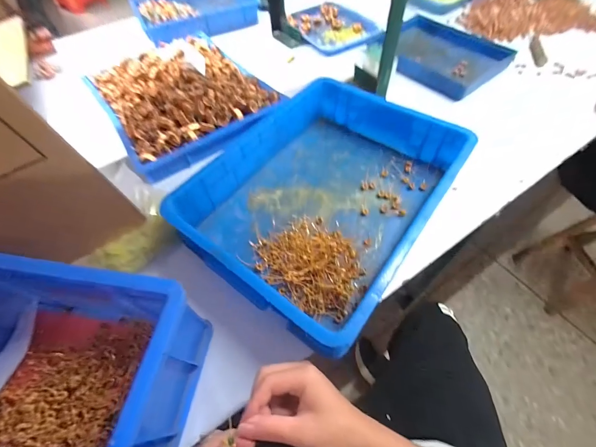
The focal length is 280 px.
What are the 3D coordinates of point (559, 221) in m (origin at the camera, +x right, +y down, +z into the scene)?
(1.304, -0.012, 1.419)

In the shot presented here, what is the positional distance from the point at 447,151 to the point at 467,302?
0.84 m

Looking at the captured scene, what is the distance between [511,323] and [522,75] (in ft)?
2.72

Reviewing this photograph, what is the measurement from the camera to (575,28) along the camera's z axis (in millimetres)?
808

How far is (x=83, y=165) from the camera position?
35.5cm

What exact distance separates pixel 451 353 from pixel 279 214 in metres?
0.44

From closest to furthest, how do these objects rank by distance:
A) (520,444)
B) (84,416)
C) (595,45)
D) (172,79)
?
(84,416), (172,79), (595,45), (520,444)

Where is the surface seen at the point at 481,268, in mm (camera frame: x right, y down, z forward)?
(755, 184, 1167)

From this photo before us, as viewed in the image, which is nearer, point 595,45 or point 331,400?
point 331,400

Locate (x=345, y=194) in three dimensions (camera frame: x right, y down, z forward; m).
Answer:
(0.087, -0.052, 0.518)

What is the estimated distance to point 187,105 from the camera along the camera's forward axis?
0.56 metres

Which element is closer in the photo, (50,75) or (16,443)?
(16,443)

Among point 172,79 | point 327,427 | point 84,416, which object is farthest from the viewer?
point 172,79

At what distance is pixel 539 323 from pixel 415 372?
0.78m

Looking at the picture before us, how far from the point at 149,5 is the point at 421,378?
1288 millimetres

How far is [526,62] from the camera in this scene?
0.73 metres

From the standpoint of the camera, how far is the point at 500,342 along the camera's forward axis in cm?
99.4

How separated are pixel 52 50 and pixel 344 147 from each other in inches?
37.17

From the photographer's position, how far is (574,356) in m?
0.97

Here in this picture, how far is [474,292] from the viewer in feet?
3.67

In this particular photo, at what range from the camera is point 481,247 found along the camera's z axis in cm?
120.0

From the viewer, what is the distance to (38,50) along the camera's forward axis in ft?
2.71

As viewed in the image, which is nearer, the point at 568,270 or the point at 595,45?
the point at 595,45
